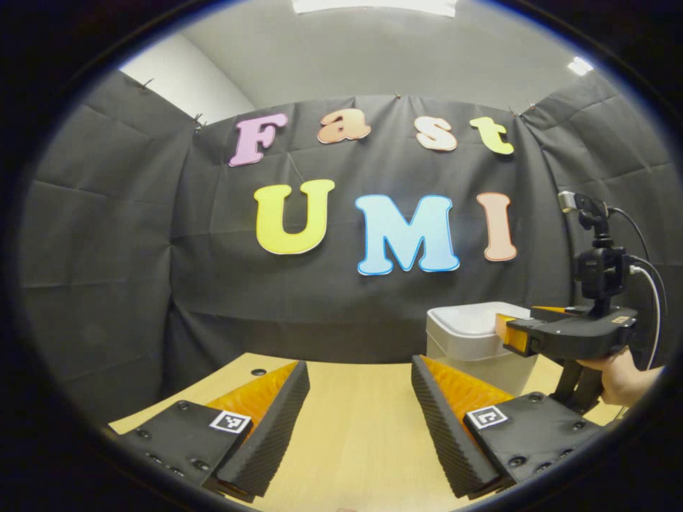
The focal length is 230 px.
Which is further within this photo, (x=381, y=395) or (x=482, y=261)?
(x=482, y=261)

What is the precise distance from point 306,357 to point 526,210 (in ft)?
3.96

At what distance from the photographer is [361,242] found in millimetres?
826

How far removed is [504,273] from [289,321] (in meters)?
0.90

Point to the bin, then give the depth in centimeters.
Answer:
(469,348), 29.4 centimeters

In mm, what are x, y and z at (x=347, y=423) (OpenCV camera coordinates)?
(8, 469, 417)

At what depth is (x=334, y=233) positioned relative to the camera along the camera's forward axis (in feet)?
2.77

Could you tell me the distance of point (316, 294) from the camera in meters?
0.83

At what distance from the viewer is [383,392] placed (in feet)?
1.85

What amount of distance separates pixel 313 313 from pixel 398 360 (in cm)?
38.6

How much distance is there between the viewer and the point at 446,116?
0.85 m

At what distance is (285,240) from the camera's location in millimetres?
868

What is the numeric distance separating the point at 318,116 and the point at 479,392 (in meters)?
1.25

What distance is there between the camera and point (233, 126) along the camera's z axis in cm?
100.9

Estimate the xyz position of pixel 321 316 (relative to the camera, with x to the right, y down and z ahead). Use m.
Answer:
(-0.077, 0.254, 0.820)

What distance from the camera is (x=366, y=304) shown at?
0.80 metres

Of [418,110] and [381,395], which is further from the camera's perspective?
[418,110]
